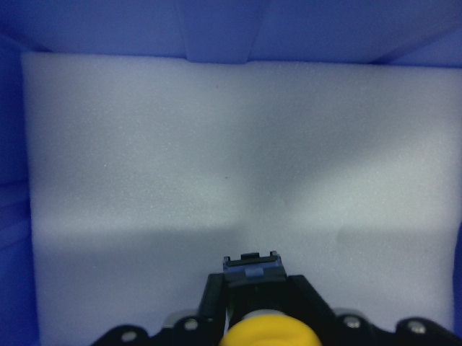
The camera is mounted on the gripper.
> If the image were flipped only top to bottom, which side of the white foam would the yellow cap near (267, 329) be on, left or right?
right
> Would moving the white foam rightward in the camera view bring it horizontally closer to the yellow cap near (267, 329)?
yes
